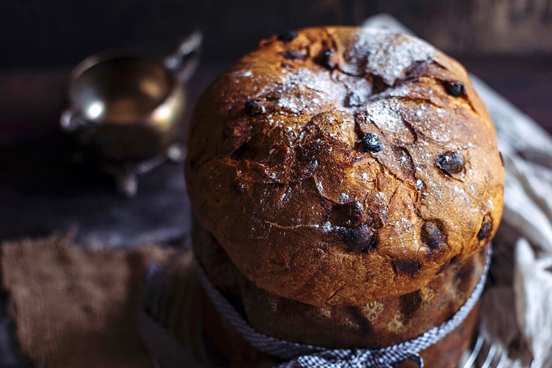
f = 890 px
Could a parallel gripper set to 2.8 cm close around the chocolate chip at <359, 238>?
Options: No | Yes
-> Yes
I'd like to know the distance between the chocolate chip at <359, 238> and the metal bowl handle at <186, 56>.
Options: 33.4 cm | 21.4 cm
-> 33.4 cm
